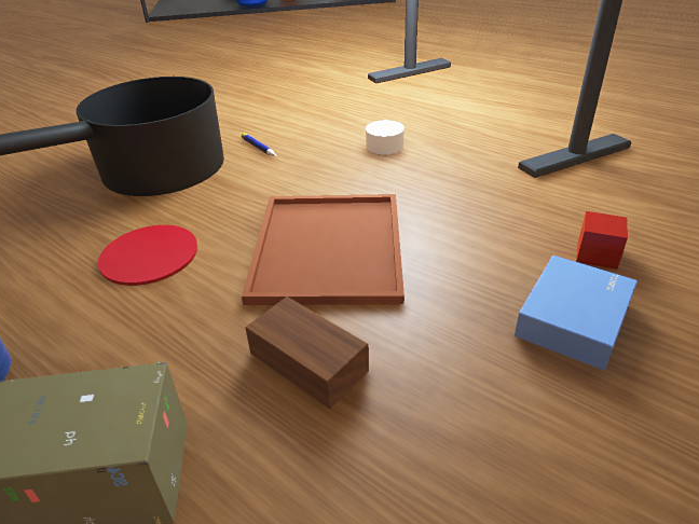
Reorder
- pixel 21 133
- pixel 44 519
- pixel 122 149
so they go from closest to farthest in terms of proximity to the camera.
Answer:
1. pixel 44 519
2. pixel 21 133
3. pixel 122 149

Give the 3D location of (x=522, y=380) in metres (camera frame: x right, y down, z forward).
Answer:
(0.133, 0.090, 0.423)

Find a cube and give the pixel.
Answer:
(602, 239)

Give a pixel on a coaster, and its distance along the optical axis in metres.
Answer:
(148,254), 0.561 metres

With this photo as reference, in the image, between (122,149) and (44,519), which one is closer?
(44,519)

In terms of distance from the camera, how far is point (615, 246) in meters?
0.511

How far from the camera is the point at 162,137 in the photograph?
0.626 metres

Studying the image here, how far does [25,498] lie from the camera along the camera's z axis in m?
0.306

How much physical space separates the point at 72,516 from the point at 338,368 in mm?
189

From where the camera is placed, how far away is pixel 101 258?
0.559 m

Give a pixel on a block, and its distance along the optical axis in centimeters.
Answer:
[309,350], 41.0 centimeters

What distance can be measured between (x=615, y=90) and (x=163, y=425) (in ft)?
2.839

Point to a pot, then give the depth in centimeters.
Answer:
(122, 149), 62.6 centimeters

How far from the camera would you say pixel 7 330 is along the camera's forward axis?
48.3 cm

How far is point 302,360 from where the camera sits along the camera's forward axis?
403 millimetres

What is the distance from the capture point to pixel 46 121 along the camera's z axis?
2.874ft

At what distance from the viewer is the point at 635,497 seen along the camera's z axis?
348mm

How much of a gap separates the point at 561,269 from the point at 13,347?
0.486 meters

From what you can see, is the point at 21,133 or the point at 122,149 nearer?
the point at 21,133

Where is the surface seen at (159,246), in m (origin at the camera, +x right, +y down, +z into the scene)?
(-0.204, -0.017, 0.573)

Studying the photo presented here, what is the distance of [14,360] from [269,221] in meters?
0.275
